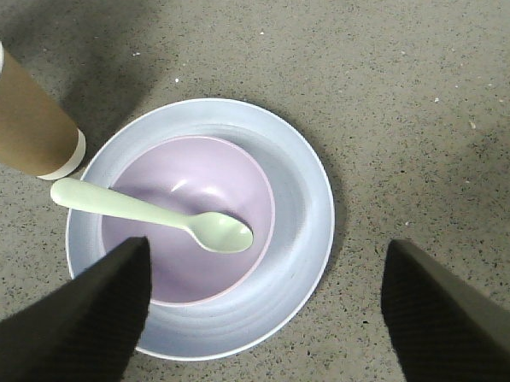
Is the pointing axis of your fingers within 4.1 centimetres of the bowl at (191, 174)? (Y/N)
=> N.
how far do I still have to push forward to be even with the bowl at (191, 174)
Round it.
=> 25 centimetres.
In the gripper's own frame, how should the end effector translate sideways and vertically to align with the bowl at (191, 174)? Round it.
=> Left 7 centimetres / down 7 centimetres.
